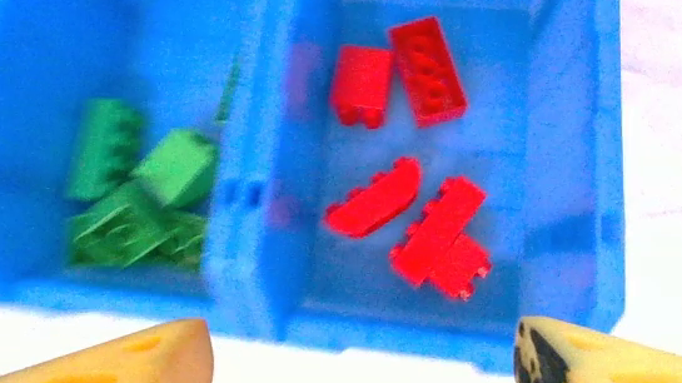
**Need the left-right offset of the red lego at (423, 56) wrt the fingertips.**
Something like 40mm right.

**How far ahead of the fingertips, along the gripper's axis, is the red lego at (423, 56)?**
It's 235mm.

